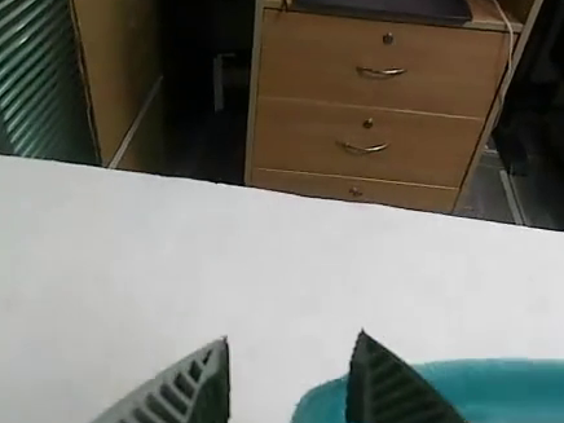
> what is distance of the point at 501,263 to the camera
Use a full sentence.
The distance between the lens and the point at 501,263 is 38.9 centimeters.
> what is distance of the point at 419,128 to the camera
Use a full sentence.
The distance between the lens and the point at 419,128 is 118.9 centimeters.
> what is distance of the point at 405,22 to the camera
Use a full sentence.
The distance between the lens and the point at 405,22 is 104.1 centimeters.
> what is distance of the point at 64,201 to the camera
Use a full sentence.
The distance between the lens and the point at 64,201 is 37.4 centimeters.
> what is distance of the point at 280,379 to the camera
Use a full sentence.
The distance between the lens and the point at 280,379 is 31.6 centimeters.
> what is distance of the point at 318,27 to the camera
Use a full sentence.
The distance between the lens and the point at 318,27 is 104.0 centimeters.
